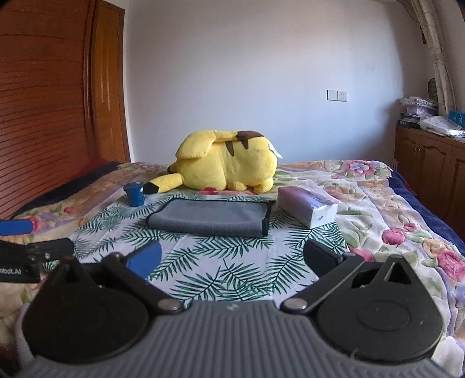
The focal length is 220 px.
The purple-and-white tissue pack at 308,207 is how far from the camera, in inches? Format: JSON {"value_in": 19.1}
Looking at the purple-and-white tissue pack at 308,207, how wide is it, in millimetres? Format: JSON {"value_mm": 87}
